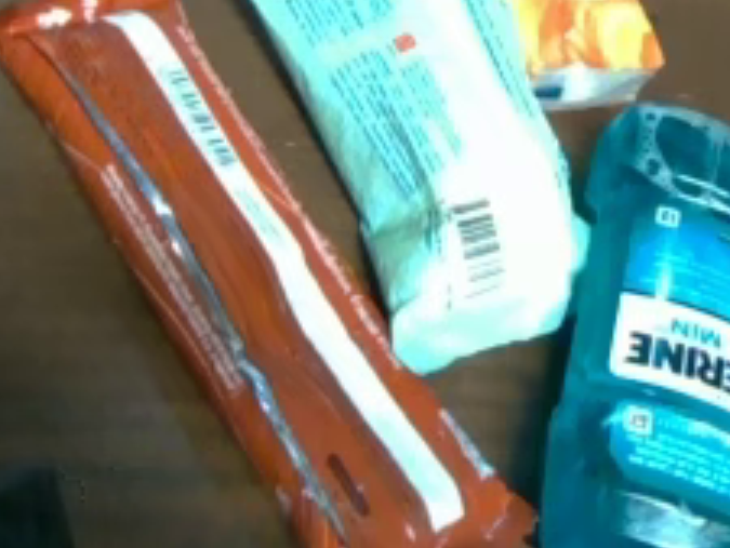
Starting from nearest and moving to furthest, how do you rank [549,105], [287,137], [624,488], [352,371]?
[624,488], [352,371], [287,137], [549,105]

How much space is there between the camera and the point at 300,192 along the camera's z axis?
0.926 feet

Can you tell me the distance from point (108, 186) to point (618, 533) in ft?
0.46

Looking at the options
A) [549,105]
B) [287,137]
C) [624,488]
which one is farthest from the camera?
[549,105]

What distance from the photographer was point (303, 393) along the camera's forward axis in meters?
0.25

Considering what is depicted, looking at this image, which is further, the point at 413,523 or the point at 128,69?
the point at 128,69

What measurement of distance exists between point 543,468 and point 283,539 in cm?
6.7

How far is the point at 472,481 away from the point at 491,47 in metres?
0.11

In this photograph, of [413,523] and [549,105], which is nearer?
[413,523]

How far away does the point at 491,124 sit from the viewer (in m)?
0.27

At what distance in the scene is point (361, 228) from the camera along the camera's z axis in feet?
0.92

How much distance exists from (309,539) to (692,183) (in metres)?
0.13

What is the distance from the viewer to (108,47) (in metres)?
0.27

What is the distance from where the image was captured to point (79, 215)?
10.35 inches

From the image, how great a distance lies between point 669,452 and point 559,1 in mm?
139

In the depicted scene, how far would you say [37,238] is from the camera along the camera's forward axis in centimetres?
25.7

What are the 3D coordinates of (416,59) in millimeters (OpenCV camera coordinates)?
(13, -54, 263)

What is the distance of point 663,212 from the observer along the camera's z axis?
10.62 inches

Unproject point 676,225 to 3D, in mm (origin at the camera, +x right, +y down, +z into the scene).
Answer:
(81, -12, 268)

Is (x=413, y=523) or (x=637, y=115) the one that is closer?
(x=413, y=523)

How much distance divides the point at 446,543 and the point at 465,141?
9.5 centimetres

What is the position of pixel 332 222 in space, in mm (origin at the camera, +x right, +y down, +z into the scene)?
(-7, -14, 282)

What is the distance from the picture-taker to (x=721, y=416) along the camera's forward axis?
238mm
